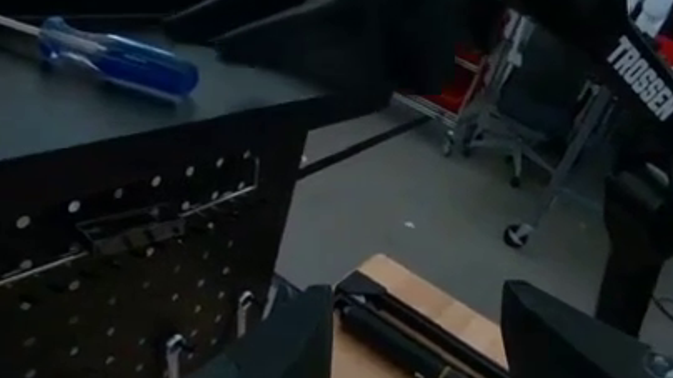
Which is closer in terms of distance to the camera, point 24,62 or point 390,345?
point 24,62

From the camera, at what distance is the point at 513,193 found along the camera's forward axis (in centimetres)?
331.2

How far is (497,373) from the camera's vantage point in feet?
2.441

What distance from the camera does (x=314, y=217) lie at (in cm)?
249.3

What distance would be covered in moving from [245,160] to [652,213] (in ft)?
1.192

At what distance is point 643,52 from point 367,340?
518 mm

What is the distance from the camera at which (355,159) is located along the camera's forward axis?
3.144 meters

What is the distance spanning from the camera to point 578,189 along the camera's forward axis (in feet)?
10.854

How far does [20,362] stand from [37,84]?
19.0 centimetres

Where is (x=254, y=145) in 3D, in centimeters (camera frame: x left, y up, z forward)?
(4.5, 2.4, 30.1)

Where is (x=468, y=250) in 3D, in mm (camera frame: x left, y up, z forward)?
(-647, -301, 2586)

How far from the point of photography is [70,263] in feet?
1.191

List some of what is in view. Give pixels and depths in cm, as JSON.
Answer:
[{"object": "screwdriver", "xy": [114, 57], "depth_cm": 34.0}]

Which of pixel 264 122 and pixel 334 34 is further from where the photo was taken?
pixel 264 122

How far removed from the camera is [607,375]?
6.5cm

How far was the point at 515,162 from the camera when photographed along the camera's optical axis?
141.01 inches

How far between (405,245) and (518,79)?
1.677 metres

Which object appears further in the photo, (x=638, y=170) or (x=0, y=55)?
(x=638, y=170)
